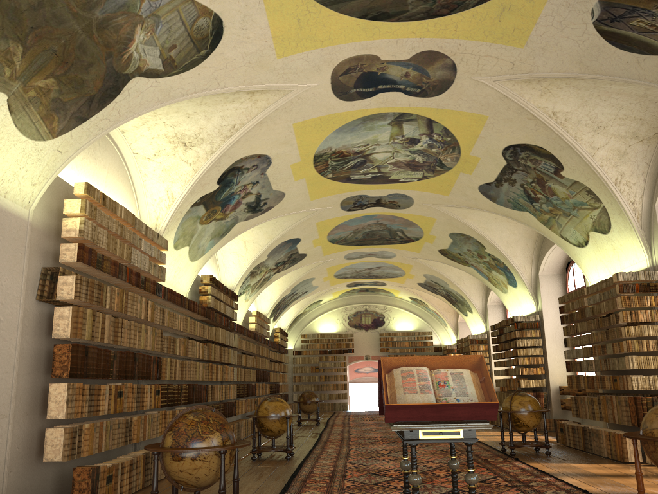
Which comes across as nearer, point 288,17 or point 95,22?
point 95,22

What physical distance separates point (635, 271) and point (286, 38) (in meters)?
9.32

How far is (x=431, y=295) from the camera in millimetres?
34437

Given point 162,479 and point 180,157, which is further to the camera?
point 180,157

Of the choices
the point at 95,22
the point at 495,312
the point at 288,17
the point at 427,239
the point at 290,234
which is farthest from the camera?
the point at 495,312

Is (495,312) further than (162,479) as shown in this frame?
Yes

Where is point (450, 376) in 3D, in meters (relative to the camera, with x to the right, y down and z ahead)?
(1.42, 1.37, 6.63)

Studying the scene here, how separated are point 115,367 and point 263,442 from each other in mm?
8369

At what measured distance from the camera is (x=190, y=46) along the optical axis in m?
8.66

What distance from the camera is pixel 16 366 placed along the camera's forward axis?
7.70 m

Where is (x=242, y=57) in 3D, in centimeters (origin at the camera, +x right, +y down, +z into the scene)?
(-144, -334, 950)

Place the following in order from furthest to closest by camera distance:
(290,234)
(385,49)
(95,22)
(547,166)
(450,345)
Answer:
(450,345) > (290,234) > (547,166) > (385,49) > (95,22)

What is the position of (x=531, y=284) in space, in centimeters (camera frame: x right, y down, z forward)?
(713, 92, 2010)

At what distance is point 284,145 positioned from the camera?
43.4 feet

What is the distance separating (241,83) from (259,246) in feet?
33.0

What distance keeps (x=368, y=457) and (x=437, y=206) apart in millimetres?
8772

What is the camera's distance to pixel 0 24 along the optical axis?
628 cm

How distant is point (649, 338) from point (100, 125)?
11.8 meters

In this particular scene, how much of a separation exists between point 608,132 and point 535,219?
4617 mm

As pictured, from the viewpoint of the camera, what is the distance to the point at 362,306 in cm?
3780

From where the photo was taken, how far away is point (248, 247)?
19.8m

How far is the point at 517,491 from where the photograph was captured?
335 inches

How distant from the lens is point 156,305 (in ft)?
38.5
